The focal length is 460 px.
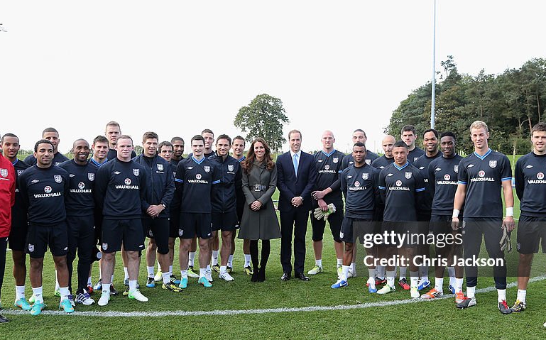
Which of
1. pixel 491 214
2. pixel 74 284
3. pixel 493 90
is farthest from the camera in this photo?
pixel 493 90

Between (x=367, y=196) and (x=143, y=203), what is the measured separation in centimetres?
277

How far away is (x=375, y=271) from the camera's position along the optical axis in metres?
5.94

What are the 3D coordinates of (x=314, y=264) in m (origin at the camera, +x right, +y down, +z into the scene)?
(0.67, 1.51, 7.39)

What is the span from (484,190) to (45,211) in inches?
183

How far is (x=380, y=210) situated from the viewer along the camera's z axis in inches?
239

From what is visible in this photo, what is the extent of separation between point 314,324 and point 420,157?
9.41 ft

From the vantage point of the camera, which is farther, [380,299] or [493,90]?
[493,90]

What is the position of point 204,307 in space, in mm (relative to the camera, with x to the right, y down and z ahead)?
(-749, 1516, 5113)

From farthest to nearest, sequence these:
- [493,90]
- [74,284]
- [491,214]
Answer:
[493,90] > [74,284] > [491,214]

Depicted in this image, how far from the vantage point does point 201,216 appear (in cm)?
610

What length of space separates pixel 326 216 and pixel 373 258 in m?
0.93

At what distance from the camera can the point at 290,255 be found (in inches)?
257

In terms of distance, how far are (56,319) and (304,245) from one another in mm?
3227

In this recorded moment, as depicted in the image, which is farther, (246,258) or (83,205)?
(246,258)

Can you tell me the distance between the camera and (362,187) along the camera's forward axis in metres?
5.94

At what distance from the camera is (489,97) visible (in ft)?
174

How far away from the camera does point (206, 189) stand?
614 centimetres

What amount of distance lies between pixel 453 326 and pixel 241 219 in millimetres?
3463

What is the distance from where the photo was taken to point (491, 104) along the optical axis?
5253cm

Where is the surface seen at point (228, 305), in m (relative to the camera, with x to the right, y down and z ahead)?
(-0.49, 1.51, 5.17)

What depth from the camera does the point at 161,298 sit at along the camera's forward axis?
5.50 meters

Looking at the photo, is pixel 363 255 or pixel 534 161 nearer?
pixel 534 161
